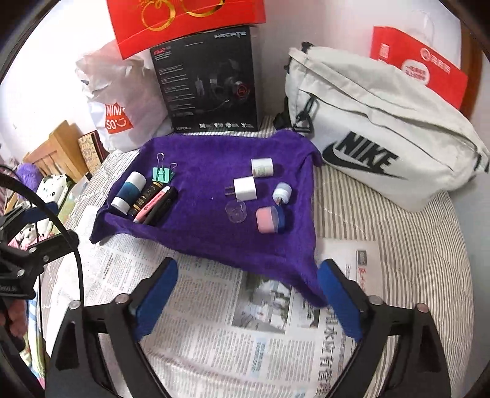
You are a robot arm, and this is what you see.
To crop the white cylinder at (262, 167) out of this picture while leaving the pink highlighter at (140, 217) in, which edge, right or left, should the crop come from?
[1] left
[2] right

2

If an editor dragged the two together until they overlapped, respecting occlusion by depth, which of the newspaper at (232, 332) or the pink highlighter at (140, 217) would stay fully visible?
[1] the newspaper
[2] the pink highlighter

1

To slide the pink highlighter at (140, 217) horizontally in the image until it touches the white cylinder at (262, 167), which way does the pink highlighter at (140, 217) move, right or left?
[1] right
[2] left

1

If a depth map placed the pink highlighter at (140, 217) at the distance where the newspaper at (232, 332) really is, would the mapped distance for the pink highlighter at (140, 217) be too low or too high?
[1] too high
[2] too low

2

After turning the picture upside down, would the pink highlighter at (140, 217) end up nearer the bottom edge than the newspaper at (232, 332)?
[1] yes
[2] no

1

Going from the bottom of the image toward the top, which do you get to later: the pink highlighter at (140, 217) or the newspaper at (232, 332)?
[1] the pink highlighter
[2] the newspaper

1

